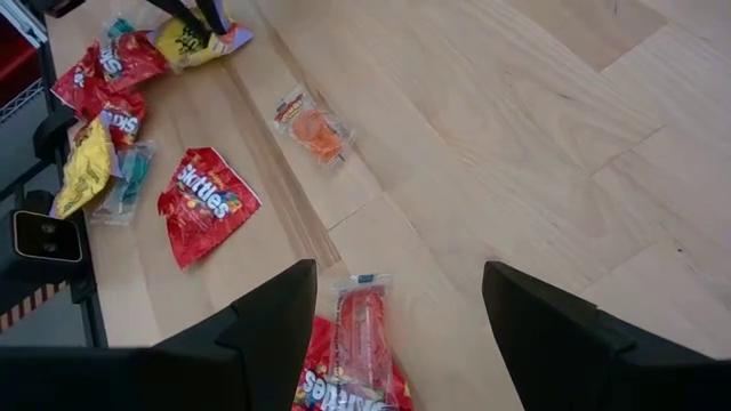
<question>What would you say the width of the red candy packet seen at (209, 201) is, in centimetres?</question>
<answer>The physical width of the red candy packet seen at (209, 201) comes out to 6.1 centimetres.</answer>
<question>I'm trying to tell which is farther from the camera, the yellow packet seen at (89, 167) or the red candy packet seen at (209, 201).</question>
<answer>When the yellow packet seen at (89, 167) and the red candy packet seen at (209, 201) are compared by camera distance, the farther is the yellow packet.</answer>
